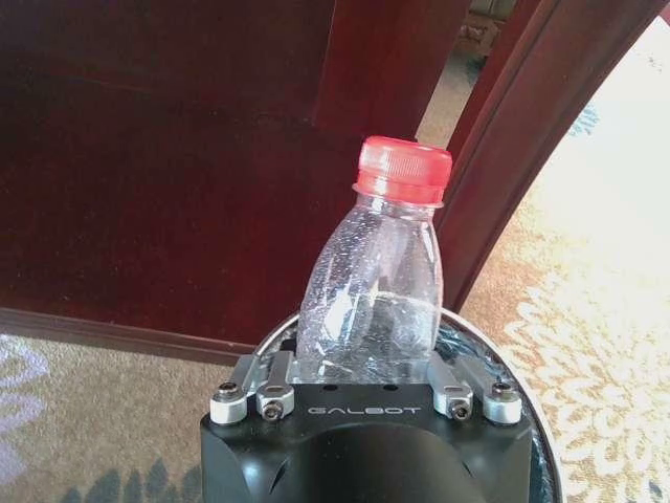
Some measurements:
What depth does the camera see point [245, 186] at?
0.626 m
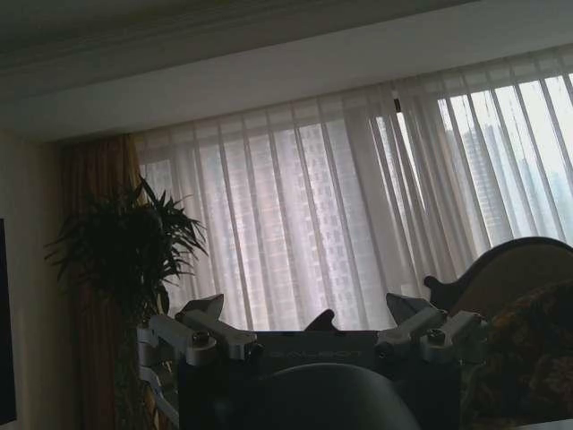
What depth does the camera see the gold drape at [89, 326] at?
2.282 m
